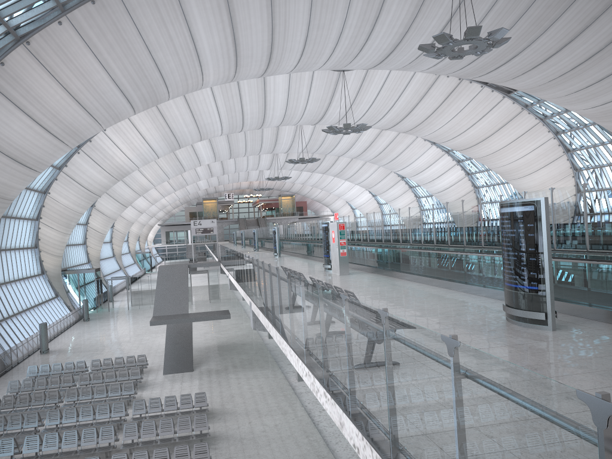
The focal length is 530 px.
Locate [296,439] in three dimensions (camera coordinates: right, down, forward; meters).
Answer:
(-0.31, 6.64, 16.75)

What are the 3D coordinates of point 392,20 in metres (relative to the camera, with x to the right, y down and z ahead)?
(4.67, -11.22, 28.47)

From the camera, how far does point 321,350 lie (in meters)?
5.43

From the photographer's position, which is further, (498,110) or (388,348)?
(498,110)

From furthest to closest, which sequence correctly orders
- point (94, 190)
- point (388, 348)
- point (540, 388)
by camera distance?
point (94, 190) → point (388, 348) → point (540, 388)

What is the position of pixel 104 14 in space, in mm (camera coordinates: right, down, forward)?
(-8685, -9304, 22887)

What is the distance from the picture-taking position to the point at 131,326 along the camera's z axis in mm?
40436

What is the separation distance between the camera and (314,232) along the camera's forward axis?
3446 centimetres

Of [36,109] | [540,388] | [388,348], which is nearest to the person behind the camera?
[540,388]

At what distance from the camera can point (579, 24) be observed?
2944 cm

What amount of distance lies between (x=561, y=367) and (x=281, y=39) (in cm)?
2566

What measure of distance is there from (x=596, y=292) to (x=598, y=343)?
68.5 inches

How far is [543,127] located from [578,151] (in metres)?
4.08

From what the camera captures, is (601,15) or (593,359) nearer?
(593,359)

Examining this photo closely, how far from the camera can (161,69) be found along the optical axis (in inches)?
1067

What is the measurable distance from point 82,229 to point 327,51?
39.9m

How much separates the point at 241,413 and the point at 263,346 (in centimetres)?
1110

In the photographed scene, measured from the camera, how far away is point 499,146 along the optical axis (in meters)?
51.5

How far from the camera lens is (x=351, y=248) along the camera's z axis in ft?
68.9

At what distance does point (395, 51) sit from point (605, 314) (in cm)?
2677

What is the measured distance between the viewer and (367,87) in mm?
45210

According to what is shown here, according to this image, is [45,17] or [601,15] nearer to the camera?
[45,17]

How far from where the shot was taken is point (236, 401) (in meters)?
20.8
